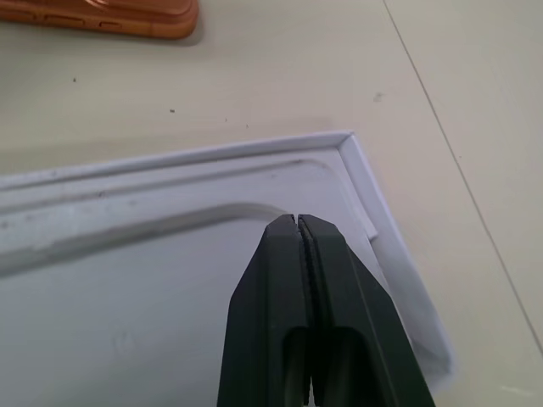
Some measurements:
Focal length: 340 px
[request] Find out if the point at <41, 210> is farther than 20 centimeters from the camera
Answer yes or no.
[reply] no
